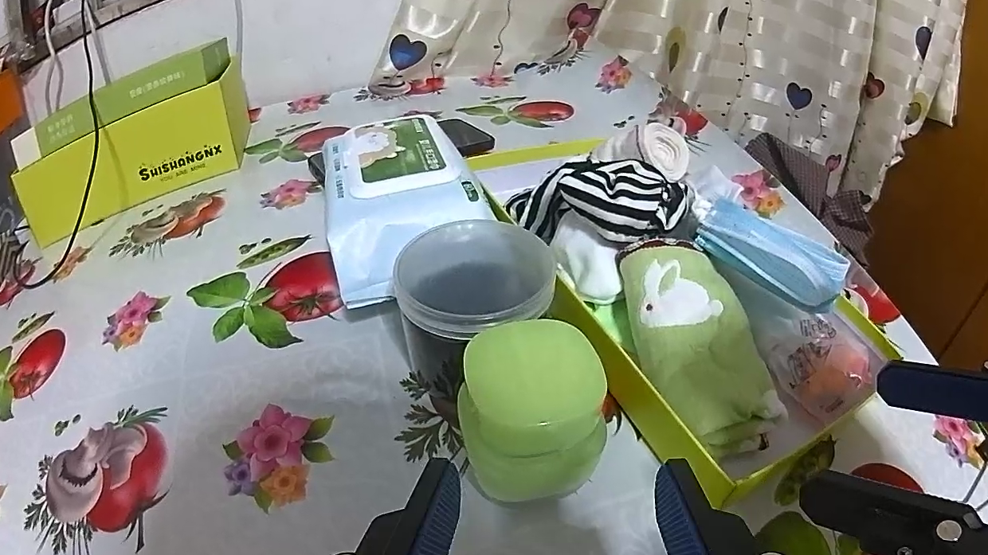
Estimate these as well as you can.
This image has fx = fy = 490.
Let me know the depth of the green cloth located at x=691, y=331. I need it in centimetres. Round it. about 22 cm
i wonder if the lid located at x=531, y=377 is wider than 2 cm yes
